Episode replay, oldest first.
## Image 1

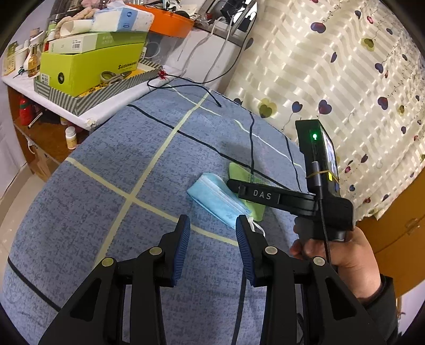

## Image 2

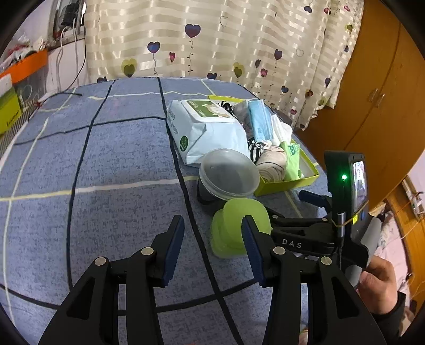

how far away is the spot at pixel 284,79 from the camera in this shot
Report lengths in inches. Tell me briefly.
About 29.4 in from the camera.
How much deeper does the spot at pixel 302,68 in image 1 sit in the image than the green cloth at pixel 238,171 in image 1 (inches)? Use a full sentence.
The spot at pixel 302,68 in image 1 is 5.1 in farther back.
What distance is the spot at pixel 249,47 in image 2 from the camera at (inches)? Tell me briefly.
It's roughly 20.9 in from the lens.
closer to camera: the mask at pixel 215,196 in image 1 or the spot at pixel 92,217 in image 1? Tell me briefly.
the spot at pixel 92,217 in image 1
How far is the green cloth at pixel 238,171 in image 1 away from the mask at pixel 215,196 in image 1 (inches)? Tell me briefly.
Approximately 3.5 in.
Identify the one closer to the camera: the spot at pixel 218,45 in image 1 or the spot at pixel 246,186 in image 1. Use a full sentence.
The nearer one is the spot at pixel 246,186 in image 1.
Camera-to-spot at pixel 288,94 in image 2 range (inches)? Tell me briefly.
About 32.2 in from the camera.
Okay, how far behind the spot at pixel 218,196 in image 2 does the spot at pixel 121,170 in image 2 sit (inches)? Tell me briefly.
Roughly 1.8 in.
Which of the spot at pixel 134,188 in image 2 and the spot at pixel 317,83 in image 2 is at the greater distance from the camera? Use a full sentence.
The spot at pixel 317,83 in image 2 is the more distant one.
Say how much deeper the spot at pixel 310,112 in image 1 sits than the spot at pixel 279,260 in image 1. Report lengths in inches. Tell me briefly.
By about 19.3 in.
